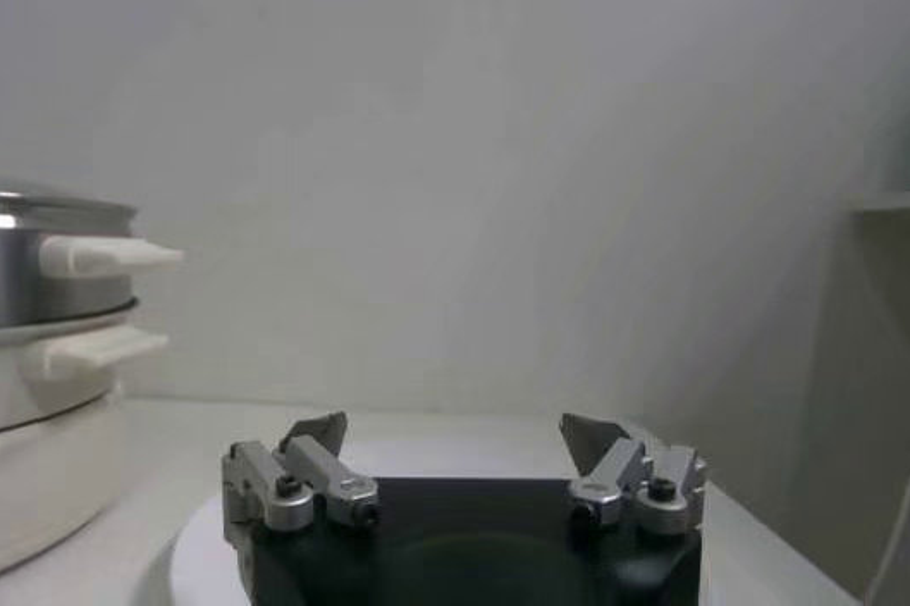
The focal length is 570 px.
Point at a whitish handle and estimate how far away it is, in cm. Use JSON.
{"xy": [76, 257], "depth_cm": 32.2}
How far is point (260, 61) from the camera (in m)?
0.652
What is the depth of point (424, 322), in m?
0.692
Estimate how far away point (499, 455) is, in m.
0.573
